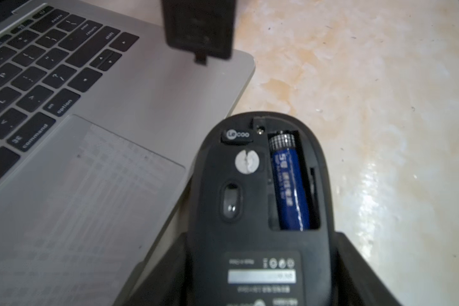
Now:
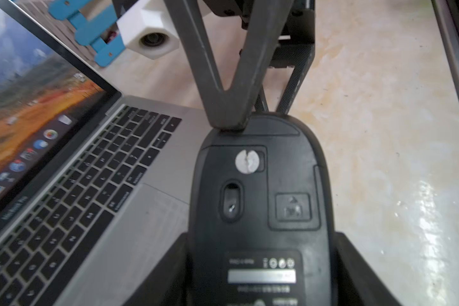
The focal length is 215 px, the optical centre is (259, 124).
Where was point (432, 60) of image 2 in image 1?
[448, 15]
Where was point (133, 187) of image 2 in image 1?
[55, 119]
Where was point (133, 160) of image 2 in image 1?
[57, 81]
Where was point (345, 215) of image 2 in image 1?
[352, 173]
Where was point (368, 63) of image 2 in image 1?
[380, 7]
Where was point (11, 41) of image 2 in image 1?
out of view
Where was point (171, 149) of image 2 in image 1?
[120, 74]
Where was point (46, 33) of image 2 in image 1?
out of view
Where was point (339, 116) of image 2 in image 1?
[346, 59]
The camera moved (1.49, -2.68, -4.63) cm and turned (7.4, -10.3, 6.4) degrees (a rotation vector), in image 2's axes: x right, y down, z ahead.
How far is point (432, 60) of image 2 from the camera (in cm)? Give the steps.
Same point in image 1: (448, 15)
Lens distortion: small, but non-square pixels can throw off triangulation
Estimated depth ≈ 21.2 cm
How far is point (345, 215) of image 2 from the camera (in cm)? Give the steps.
Same point in image 1: (352, 173)
Lens distortion: small, but non-square pixels can throw off triangulation
Estimated depth ≈ 15.0 cm
